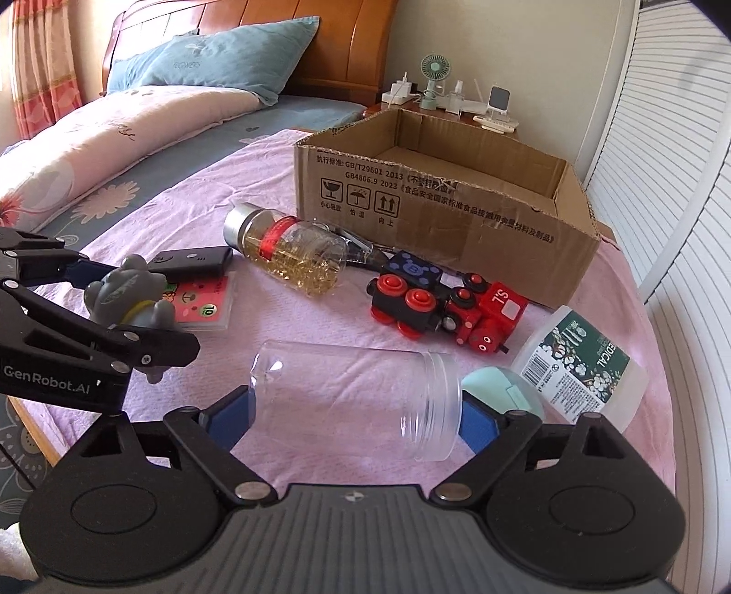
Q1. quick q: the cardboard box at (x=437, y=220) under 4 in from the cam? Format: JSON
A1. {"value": false}

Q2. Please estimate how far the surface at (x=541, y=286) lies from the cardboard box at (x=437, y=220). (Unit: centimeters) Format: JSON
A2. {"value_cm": 9.6}

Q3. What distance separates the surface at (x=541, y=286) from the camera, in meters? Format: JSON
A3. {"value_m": 0.233}

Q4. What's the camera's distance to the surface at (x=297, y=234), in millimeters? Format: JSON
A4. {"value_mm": 215}

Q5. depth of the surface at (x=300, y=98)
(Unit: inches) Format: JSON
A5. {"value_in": 39.4}

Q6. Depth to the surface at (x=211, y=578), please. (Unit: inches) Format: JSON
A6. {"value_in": 1.3}

